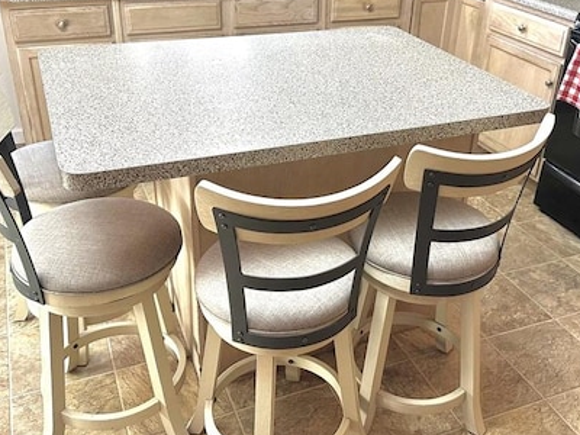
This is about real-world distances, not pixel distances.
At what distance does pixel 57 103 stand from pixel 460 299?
1100mm

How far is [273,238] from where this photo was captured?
3.98ft

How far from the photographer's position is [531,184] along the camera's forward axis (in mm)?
3295

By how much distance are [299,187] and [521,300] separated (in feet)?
3.77

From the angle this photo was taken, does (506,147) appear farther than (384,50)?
Yes

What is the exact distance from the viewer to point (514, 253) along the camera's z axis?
274 cm

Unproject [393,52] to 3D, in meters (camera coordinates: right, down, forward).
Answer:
(0.32, -0.51, 2.03)

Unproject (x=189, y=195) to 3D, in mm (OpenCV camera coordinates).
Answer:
(-253, -57, 1685)

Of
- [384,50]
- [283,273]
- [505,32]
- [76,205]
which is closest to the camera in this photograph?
[283,273]

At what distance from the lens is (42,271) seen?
1.49m

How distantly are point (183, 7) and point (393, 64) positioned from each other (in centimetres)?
144

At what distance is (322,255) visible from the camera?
4.93 ft

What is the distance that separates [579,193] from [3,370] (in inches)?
89.7

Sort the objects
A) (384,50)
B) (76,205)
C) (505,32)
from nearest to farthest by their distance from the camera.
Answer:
(76,205), (384,50), (505,32)

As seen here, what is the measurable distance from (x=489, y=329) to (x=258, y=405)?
1110mm

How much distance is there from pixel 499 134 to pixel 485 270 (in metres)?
1.88

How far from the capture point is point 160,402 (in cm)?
177

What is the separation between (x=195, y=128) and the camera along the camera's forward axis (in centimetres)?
147

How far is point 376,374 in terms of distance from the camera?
5.70ft

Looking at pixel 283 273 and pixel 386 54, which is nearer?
pixel 283 273

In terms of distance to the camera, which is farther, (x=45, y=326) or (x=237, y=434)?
(x=237, y=434)

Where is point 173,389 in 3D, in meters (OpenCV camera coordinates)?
(-0.30, 0.45, 1.76)

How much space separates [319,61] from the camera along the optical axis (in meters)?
1.93
